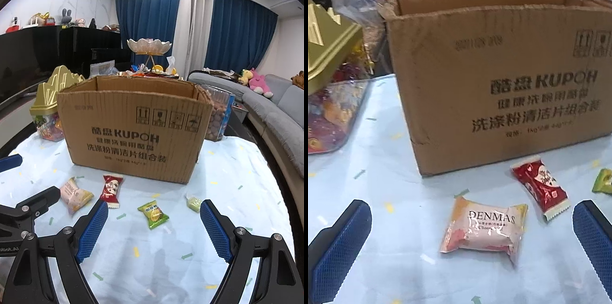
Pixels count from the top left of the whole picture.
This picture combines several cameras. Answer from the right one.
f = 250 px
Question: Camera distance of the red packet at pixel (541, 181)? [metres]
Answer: Roughly 0.203 m.

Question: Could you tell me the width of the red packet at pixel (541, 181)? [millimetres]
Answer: I'd put it at 24 mm.

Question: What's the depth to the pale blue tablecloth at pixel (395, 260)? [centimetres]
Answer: Depth: 16.9 cm.

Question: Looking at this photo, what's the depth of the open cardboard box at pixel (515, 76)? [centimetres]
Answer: Close to 18.3 cm.

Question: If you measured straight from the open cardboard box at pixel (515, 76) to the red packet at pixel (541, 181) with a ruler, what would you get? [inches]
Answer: Close to 3.6 in.

